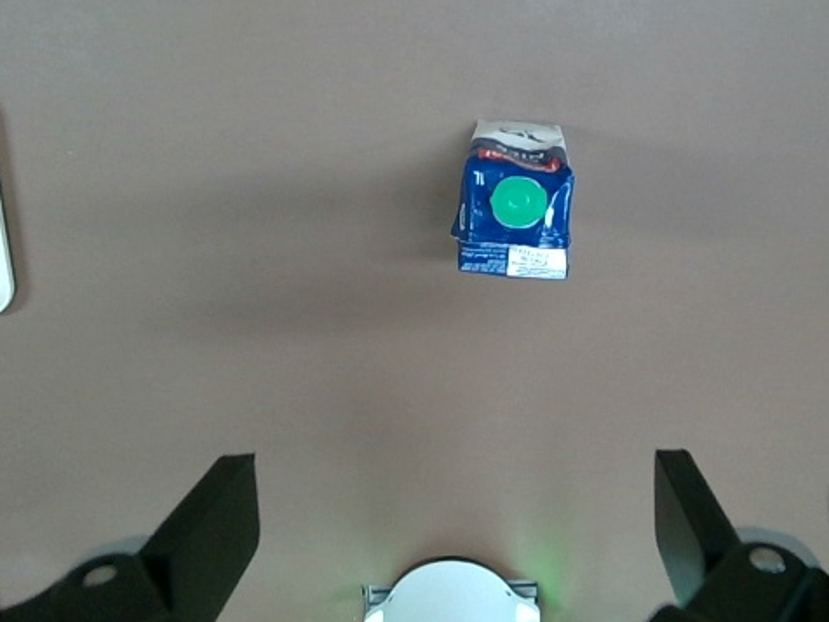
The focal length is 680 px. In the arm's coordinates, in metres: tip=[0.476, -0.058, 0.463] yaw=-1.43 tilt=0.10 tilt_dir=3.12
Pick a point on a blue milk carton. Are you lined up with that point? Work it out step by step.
Blue milk carton: at (509, 230)
Going straight down, the gripper lands at: (485, 222)
Error right in the picture: about 0.014 m
Error up in the picture: about -0.005 m
Picture right, in the arm's axes = (cos(yaw), sin(yaw)) = (cos(-1.43), sin(-1.43)) = (0.140, -0.990)
Picture up, in the arm's axes = (-sin(yaw), cos(yaw)) = (0.990, 0.140)
Move = error right * picture right + error up * picture up = 0.014 * (0.140, -0.990) + (-0.005) * (0.990, 0.140) = (-0.003, -0.015) m
New position = tip + move = (0.476, -0.058) + (-0.003, -0.015) = (0.473, -0.073) m
Length of the move = sqrt((-0.003)^2 + (-0.015)^2) = 0.015 m
Lined up (within 0.02 m)? 0.015 < 0.02, so yes
